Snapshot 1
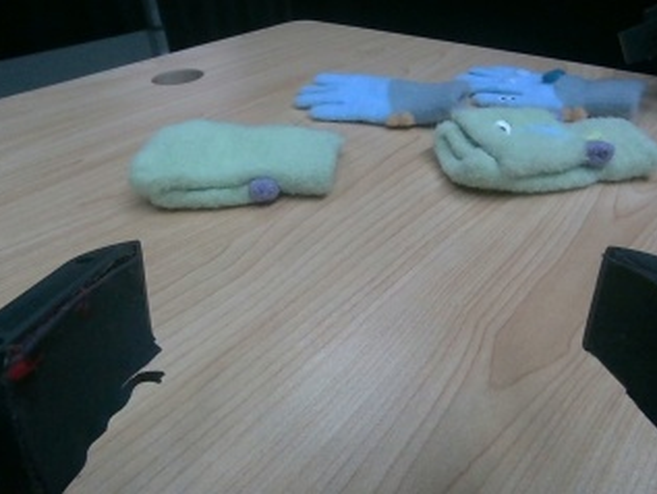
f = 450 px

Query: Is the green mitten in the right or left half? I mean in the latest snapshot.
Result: left
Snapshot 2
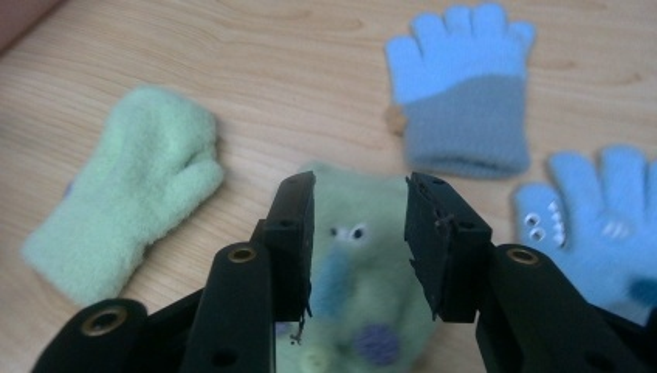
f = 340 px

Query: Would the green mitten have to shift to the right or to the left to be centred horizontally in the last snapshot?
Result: right
